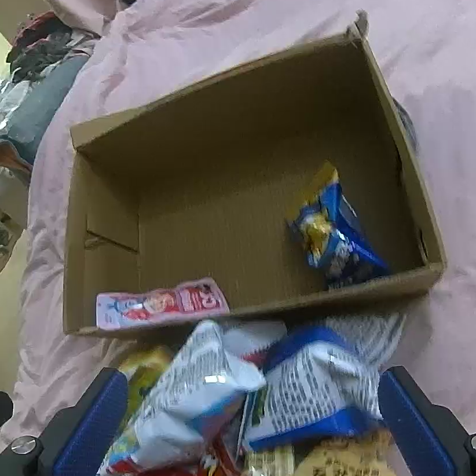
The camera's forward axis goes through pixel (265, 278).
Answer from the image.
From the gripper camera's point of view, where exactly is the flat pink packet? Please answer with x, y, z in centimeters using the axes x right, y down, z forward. (-7.5, 2.4, 28.3)
